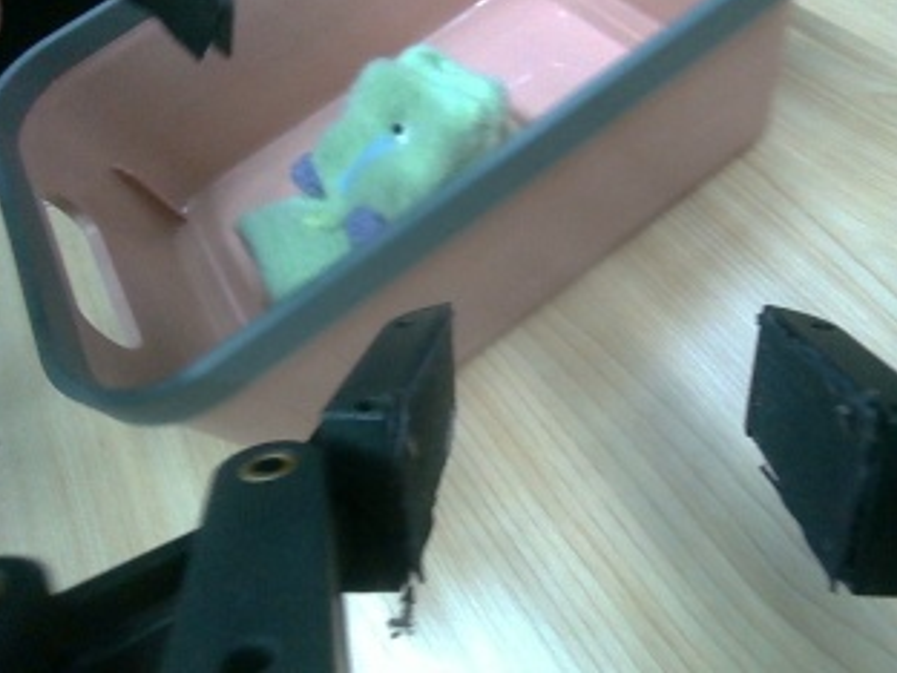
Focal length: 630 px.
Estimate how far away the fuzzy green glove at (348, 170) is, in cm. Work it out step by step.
Actual size ≈ 10.8 cm
Opposite edges: (248, 249), (474, 71)
Apparent size = √((474 − 248)² + (249 − 71)²) = 288 px
Distance = focal length × actual size ÷ apparent size = 630 × 10.8 ÷ 288 = 23.6 cm
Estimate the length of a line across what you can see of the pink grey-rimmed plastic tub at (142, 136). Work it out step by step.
Actual size ≈ 22.7 cm
Opposite edges: (4, 212), (656, 212)
Apparent size = 656 − 4 = 652 px
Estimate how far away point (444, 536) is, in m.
0.21
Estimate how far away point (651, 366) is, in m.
0.22
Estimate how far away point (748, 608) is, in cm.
18.1
